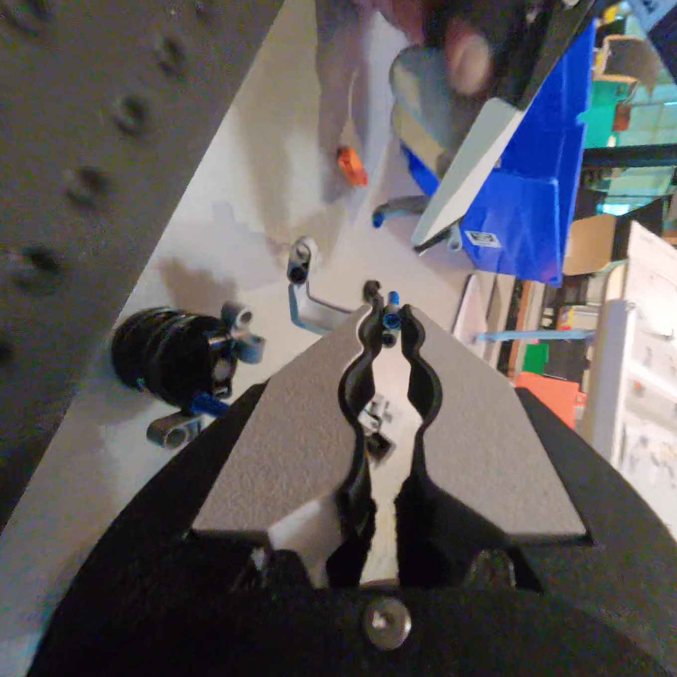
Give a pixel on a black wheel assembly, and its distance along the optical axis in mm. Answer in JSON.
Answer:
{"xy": [171, 359], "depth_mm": 123}

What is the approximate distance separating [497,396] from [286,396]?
0.048 metres

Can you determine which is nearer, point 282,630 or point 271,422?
point 282,630

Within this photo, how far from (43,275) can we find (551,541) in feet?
0.373

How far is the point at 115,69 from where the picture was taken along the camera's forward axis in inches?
4.07

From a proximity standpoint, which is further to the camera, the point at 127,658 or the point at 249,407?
the point at 249,407

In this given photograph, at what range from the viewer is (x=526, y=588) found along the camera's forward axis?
0.055 meters

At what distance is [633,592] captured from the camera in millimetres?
50

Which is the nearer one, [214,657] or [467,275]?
[214,657]

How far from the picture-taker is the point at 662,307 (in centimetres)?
42.7

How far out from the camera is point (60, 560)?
0.421ft

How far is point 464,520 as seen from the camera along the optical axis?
0.064 metres

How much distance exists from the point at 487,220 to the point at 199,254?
0.262 m

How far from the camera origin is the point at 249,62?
142 millimetres

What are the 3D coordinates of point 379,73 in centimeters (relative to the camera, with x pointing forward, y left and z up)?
(24.0, -2.7, 15.7)

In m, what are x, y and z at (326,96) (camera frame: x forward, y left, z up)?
(0.202, 0.004, 0.118)

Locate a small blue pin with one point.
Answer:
(391, 307)

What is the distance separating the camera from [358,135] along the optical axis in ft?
0.758

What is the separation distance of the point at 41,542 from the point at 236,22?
16.4 centimetres
